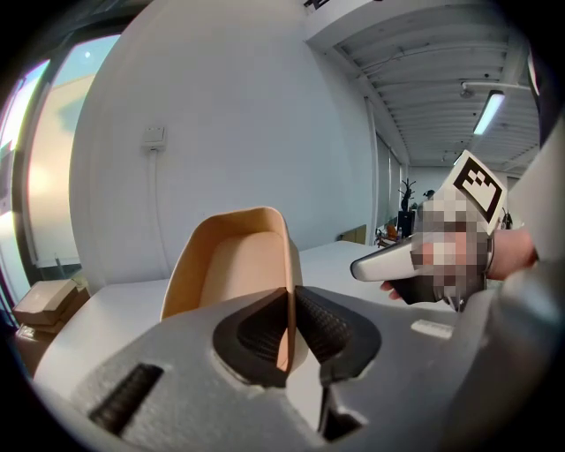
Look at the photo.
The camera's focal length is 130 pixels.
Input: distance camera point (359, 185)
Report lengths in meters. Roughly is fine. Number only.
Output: 1.21
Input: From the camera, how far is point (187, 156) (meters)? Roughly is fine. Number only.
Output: 0.40
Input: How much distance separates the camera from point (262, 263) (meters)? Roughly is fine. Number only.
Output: 0.15
